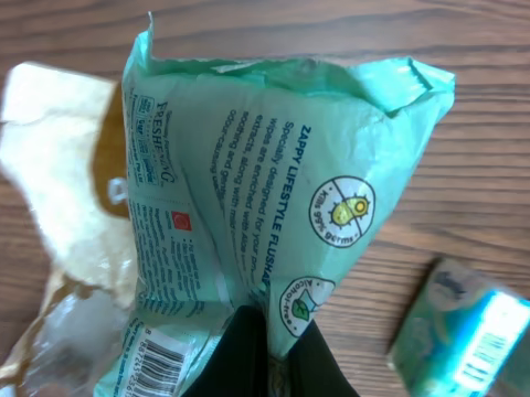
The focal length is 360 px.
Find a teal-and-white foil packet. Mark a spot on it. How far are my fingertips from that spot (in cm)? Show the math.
Where the fingertips would meet: pixel (267, 325), depth: about 9.5 cm
Teal-and-white foil packet: pixel (469, 318), depth: about 17.0 cm
Ahead = object depth - fingertip depth = 17.0 - 9.5 = 7.5 cm
Right of the fingertips: about 9.6 cm
Down from the fingertips: about 2.3 cm
Total distance = sqrt(ahead^2 + right^2 + down^2) = sqrt(7.5^2 + 9.6^2 + 2.3^2) = 12.4 cm
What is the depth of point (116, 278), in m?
0.198
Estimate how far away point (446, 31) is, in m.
0.195
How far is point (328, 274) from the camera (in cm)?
6.9
